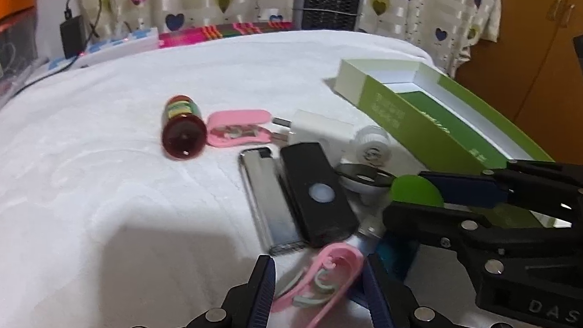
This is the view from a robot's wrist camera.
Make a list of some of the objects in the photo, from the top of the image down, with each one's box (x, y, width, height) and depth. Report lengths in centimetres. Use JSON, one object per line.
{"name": "white power strip", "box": [35, 27, 124, 48], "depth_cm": 30.4}
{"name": "green cardboard box", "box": [334, 59, 219, 167], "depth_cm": 26.7}
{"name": "brown glass bottle", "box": [161, 95, 46, 64], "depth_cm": 15.4}
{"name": "pink plastic clip", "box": [206, 110, 66, 38], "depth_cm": 17.8}
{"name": "white power adapter", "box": [272, 110, 82, 57], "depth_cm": 17.1}
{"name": "black remote control", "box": [280, 143, 79, 105], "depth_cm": 13.9}
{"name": "silver metal case", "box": [239, 147, 67, 108], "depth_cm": 13.7}

